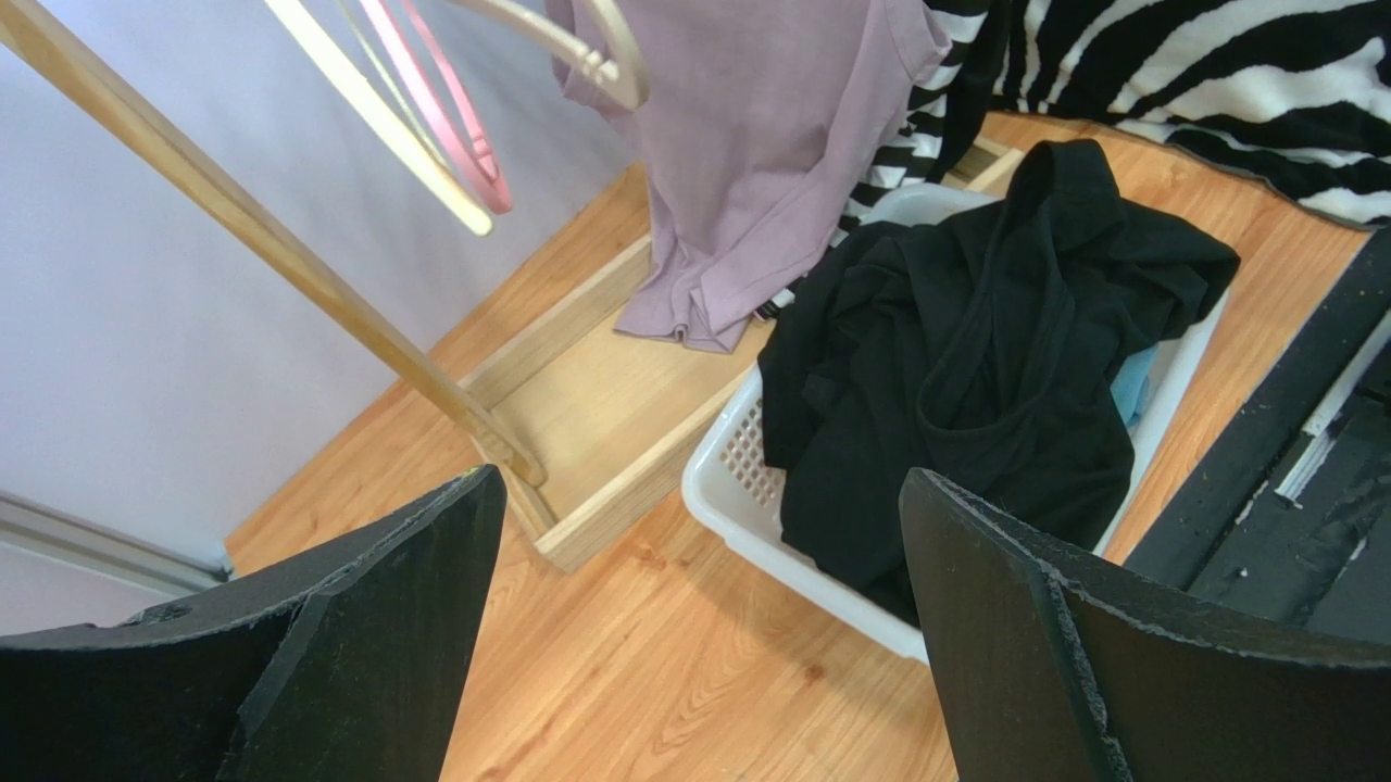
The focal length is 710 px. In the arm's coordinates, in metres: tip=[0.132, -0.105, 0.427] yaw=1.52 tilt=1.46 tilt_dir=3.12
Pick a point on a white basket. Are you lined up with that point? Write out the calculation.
White basket: pixel (731, 487)
Going straight down, the gripper lands at: (900, 746)
Offset right in the picture ~ -0.097 m
Offset up in the picture ~ 0.178 m
Picture right, in the arm's axes = (cos(yaw), sin(yaw)) = (cos(1.52), sin(1.52)) = (0.051, 0.999)
Picture up, in the arm's axes = (-sin(yaw), cos(yaw)) = (-0.999, 0.051)
Move = offset right * picture right + offset up * picture up = -0.097 * (0.051, 0.999) + 0.178 * (-0.999, 0.051) = (-0.183, -0.088) m
Goal = tip + move = (0.132, -0.105) + (-0.183, -0.088) = (-0.051, -0.193) m
Distance to move = sqrt((-0.183)**2 + (-0.088)**2) = 0.203 m
Lined up (within 0.02 m)? 0.203 >= 0.02, so no
